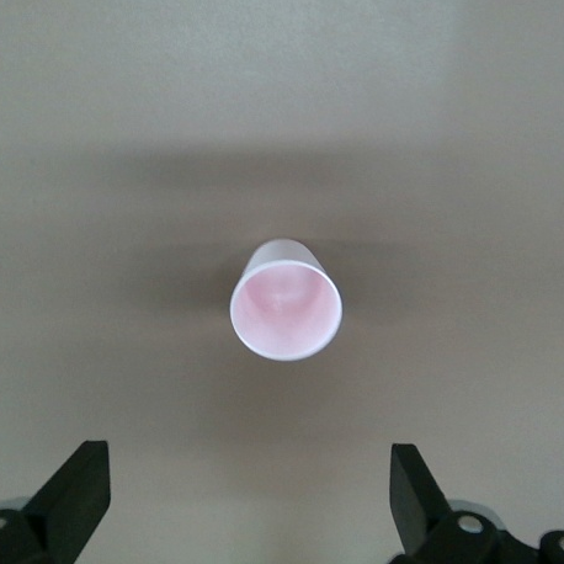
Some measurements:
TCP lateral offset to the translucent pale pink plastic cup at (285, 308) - right by 1.2 centimetres
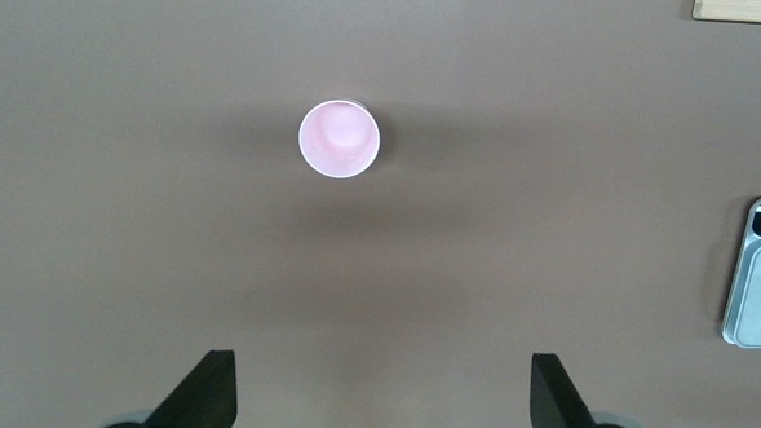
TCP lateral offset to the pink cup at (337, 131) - left by 7.8 centimetres
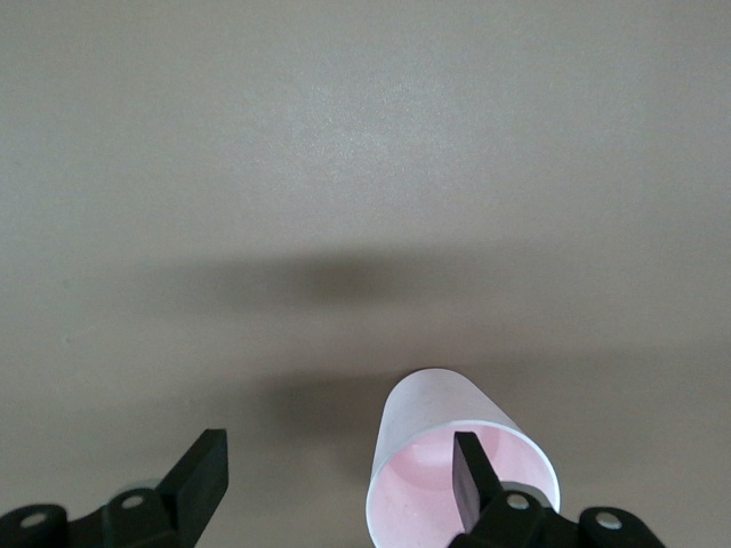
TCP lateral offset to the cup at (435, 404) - right by 3.8 centimetres
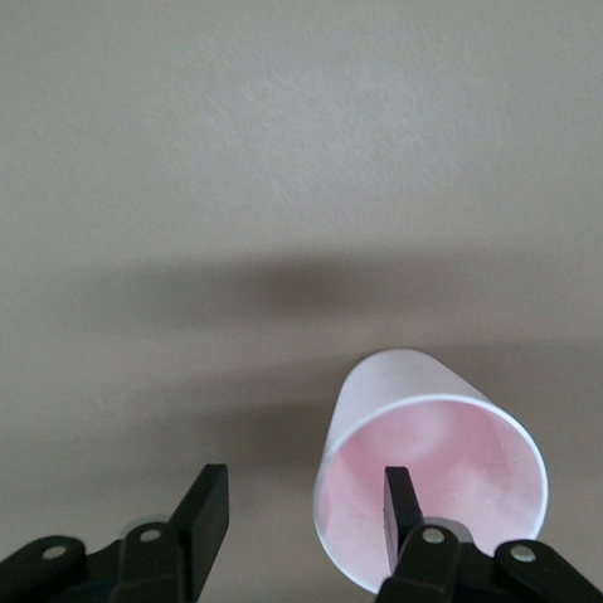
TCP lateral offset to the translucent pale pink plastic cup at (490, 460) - right by 7.1 centimetres
